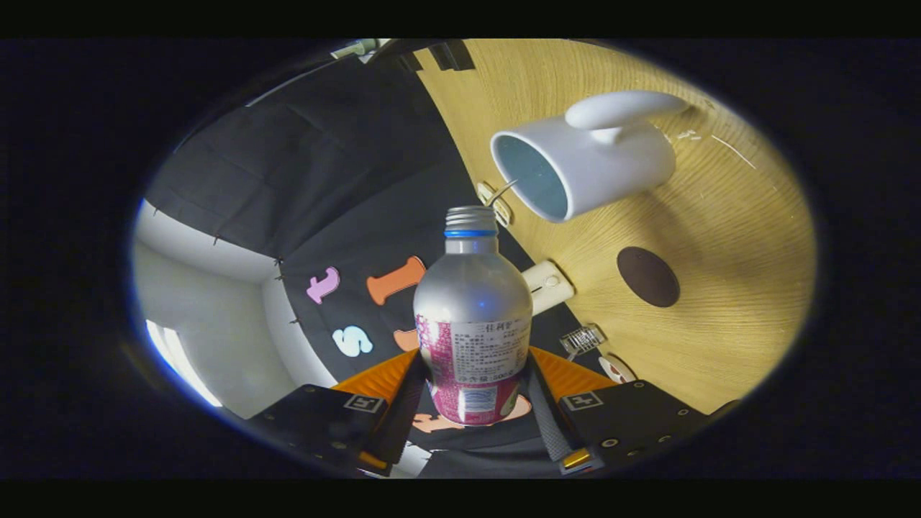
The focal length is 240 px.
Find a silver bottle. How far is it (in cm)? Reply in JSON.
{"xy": [471, 303], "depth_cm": 9.8}
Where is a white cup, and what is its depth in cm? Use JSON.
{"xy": [586, 157], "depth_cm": 7.2}
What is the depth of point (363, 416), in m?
0.06
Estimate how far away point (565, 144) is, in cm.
7.2
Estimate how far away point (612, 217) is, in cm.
17.4
